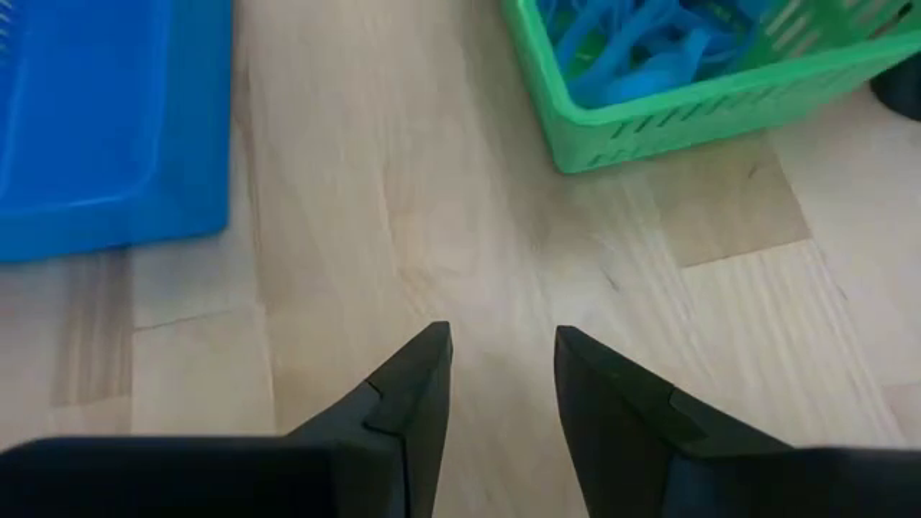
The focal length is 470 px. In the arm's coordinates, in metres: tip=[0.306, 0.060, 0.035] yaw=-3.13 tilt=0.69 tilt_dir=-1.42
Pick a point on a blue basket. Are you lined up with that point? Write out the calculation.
Blue basket: pixel (117, 64)
Going straight down, the gripper lands at: (507, 356)
Error right in the image ~ -0.157 m
Error up in the image ~ 0.118 m
Image right, in the arm's axes = (cos(yaw), sin(yaw)) = (cos(-3.13), sin(-3.13)) = (-1.000, -0.012)
Image up, in the arm's axes = (-sin(yaw), cos(yaw)) = (0.012, -1.000)
Move = error right * image right + error up * image up = -0.157 * (-1.000, -0.012) + 0.118 * (0.012, -1.000) = (0.158, -0.116) m
Target = tip + move = (0.306, 0.060) + (0.158, -0.116) = (0.464, -0.056) m
Distance to move = sqrt(0.158**2 + (-0.116)**2) = 0.196 m
Lined up (within 0.02 m)? 0.196 >= 0.02, so no
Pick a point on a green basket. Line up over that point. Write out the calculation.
Green basket: pixel (826, 59)
Going straight down, the gripper lands at: (507, 356)
Error right in the image ~ 0.082 m
Error up in the image ~ 0.067 m
Image right, in the arm's axes = (cos(yaw), sin(yaw)) = (cos(-3.13), sin(-3.13)) = (-1.000, -0.012)
Image up, in the arm's axes = (-sin(yaw), cos(yaw)) = (0.012, -1.000)
Move = error right * image right + error up * image up = 0.082 * (-1.000, -0.012) + 0.067 * (0.012, -1.000) = (-0.081, -0.068) m
Target = tip + move = (0.306, 0.060) + (-0.081, -0.068) = (0.225, -0.008) m
Distance to move = sqrt((-0.081)**2 + (-0.068)**2) = 0.106 m
Lined up already (within 0.02 m)? 0.106 >= 0.02, so no
